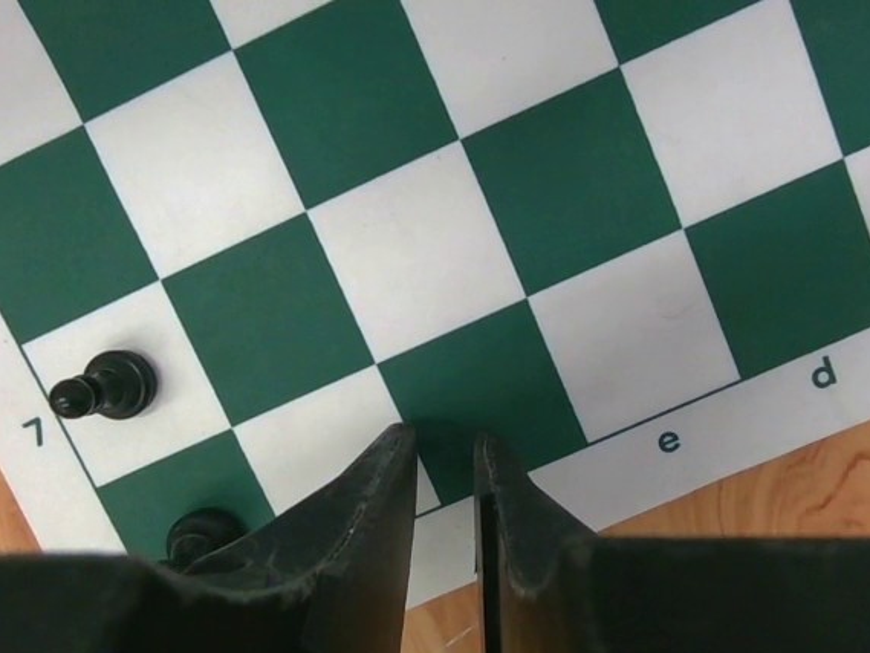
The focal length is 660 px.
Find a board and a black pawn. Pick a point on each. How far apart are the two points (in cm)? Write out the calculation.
Board: at (630, 233), depth: about 14.2 cm
Black pawn: at (112, 390), depth: about 14.3 cm
Offset across the image: about 11.8 cm
Depth offset = 14.3 - 14.2 = 0.1 cm
Total distance = sqrt(offset across the image^2 + depth offset^2) = sqrt(11.8^2 + 0.1^2) = 11.8 cm
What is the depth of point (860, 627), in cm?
3.1
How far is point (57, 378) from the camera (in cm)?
14.9
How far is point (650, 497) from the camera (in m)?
0.151
